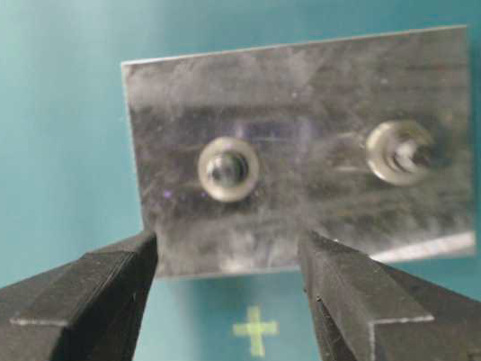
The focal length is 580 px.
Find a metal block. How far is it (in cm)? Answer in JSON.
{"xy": [308, 135], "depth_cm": 25.8}
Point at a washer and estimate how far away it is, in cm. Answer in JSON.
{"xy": [210, 175], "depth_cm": 21.0}
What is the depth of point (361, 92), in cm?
25.3
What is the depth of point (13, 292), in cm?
10.4
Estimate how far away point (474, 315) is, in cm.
9.1
